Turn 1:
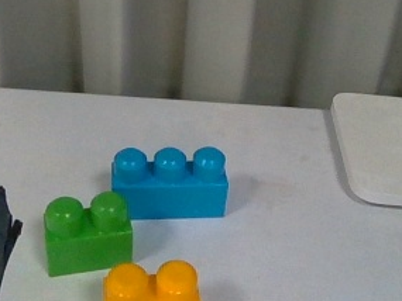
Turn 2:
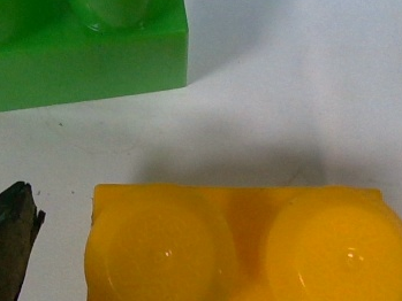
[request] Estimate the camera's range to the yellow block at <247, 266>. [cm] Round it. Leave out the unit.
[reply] 9
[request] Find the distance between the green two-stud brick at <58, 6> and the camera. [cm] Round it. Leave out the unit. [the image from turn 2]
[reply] 11
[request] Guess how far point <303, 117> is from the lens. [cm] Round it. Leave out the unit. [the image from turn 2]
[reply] 15
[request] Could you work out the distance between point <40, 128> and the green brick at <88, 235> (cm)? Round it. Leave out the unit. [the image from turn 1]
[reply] 21
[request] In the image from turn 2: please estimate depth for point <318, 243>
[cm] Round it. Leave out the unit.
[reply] 8
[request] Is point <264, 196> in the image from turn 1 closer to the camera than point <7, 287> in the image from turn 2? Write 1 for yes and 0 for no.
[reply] 0
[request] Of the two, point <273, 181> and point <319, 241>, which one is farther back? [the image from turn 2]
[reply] point <273, 181>
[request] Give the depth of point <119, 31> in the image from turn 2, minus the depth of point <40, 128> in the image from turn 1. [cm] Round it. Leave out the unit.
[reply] -48
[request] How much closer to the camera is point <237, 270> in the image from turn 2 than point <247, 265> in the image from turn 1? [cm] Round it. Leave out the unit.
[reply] 37
